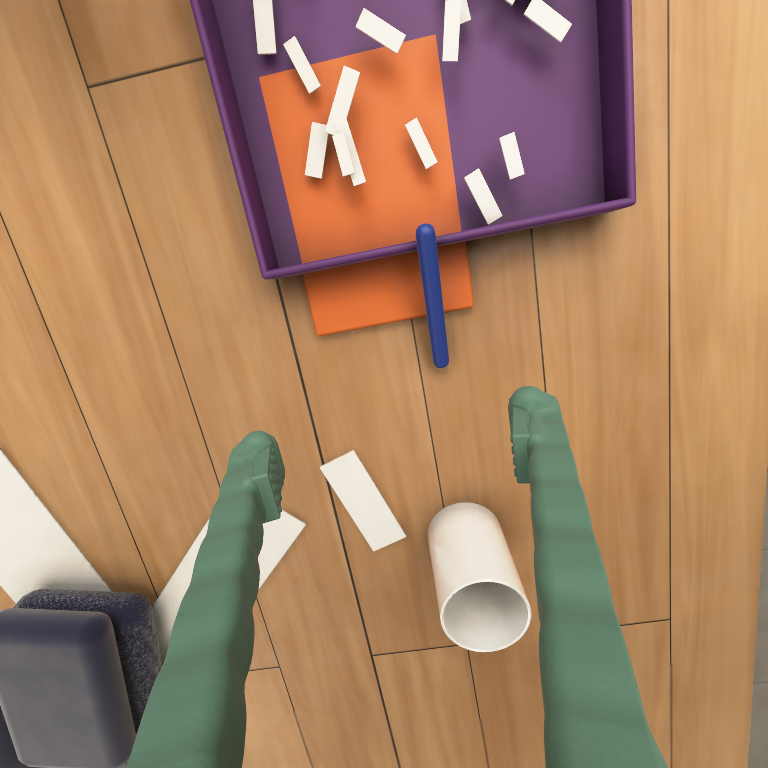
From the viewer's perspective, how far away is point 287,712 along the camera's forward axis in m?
0.62

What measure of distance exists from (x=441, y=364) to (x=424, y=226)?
15.0cm

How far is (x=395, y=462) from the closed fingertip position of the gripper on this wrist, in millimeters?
336

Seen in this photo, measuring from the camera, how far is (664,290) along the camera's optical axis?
17.13 inches

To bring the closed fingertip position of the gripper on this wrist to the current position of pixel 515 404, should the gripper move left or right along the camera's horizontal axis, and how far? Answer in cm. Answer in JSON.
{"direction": "right", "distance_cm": 4.6}

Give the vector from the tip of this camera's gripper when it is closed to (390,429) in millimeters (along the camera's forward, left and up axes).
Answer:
(316, -4, -34)

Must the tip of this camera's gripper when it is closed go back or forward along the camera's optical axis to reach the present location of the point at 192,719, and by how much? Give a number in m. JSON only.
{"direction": "back", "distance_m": 0.112}

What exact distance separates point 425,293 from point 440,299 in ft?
0.05

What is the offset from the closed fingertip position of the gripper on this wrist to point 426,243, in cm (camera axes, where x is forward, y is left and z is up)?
(18.9, -3.5, 14.9)

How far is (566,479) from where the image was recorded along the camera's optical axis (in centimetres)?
10.3

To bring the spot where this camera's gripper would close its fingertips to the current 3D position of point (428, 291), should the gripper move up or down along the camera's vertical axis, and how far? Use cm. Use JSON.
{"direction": "up", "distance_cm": 11.2}

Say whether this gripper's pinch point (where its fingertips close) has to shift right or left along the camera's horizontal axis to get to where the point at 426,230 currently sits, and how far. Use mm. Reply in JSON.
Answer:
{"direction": "right", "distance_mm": 34}

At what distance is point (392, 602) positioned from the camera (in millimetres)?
557

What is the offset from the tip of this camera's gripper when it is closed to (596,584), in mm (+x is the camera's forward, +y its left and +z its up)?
(-102, -33, -13)

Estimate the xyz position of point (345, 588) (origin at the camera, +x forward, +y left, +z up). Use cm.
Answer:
(55.3, 5.3, -28.3)

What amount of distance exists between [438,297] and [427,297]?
0.01 m

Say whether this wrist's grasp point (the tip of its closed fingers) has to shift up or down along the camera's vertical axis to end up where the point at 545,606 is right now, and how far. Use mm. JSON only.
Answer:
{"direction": "down", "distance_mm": 17}

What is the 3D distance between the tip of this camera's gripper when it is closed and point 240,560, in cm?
8.7

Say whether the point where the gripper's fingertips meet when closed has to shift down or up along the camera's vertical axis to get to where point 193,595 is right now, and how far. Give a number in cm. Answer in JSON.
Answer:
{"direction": "down", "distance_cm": 2.4}

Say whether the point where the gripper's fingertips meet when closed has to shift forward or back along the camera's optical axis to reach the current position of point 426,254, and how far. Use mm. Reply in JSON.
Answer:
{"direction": "forward", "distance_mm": 196}
